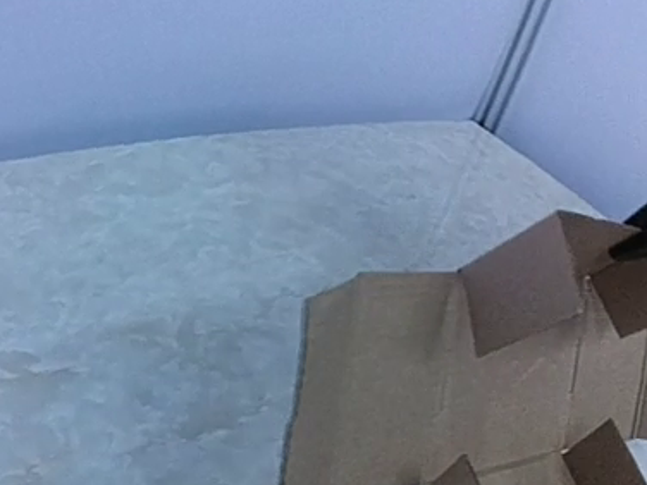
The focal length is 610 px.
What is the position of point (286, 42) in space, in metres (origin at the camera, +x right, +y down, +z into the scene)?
(-0.033, -0.192, 0.561)

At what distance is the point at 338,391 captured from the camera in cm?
21.8

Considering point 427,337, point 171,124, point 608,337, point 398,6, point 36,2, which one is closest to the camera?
point 427,337

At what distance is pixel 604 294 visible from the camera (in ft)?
0.957

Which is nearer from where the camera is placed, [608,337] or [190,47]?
[608,337]

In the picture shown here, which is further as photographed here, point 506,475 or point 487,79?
point 487,79

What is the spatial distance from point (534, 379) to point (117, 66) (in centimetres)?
38.4

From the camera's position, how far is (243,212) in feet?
1.484

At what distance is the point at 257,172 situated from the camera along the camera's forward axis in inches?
20.03

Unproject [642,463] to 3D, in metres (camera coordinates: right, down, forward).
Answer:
(0.221, 0.143, 0.357)

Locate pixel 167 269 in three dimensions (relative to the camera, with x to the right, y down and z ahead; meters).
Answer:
(-0.098, 0.016, 0.373)

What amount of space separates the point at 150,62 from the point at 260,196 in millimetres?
148

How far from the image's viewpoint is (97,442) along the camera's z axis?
25.7 centimetres

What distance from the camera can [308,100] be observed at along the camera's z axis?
628 mm

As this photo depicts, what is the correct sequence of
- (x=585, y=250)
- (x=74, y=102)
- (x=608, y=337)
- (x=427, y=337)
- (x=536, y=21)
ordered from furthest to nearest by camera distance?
1. (x=536, y=21)
2. (x=74, y=102)
3. (x=608, y=337)
4. (x=585, y=250)
5. (x=427, y=337)

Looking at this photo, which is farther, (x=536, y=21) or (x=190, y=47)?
(x=536, y=21)

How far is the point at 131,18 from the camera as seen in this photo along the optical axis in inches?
17.38

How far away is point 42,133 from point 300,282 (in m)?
0.243

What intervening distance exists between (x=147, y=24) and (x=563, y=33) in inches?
22.55

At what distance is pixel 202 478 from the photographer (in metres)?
0.260

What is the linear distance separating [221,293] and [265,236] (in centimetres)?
7.7

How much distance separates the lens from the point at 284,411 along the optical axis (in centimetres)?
30.9

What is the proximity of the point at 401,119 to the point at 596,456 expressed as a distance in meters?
0.535
